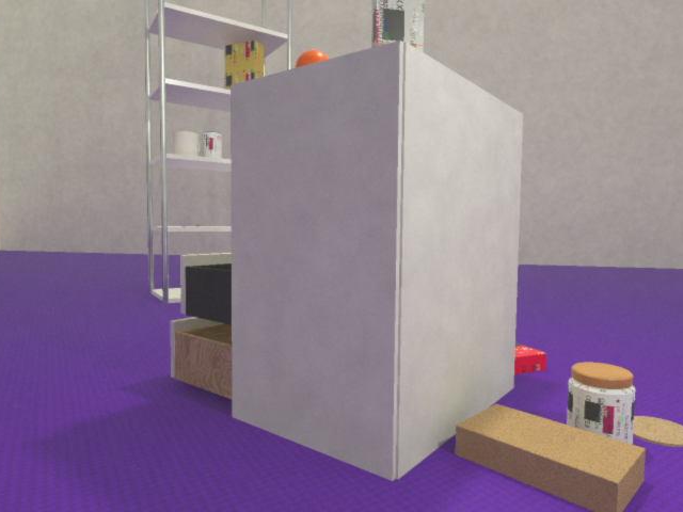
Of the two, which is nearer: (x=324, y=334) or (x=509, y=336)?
(x=324, y=334)

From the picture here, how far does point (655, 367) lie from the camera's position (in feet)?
3.203

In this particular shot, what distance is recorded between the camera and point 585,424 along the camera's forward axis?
604 millimetres

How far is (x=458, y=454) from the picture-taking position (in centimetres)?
60.3

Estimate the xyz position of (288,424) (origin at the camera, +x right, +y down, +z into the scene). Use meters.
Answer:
(-0.073, 0.235, 0.657)

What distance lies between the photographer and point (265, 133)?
0.662 meters

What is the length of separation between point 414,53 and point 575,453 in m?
0.498

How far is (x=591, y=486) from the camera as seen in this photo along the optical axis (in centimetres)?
48.0

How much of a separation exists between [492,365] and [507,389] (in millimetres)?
100

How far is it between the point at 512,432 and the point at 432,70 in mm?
464

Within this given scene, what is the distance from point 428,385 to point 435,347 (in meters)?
0.050

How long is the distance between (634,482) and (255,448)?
1.519 feet

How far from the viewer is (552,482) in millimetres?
511

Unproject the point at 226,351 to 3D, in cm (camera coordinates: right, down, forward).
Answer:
(-18.8, 15.7, 77.8)

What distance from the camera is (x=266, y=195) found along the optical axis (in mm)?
666

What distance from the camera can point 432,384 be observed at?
0.607 m

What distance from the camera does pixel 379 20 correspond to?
0.769 metres

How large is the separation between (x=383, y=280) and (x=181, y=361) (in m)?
0.493

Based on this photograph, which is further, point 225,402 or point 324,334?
point 225,402

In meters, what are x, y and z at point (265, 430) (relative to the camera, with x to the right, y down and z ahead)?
(-0.111, 0.255, 0.689)
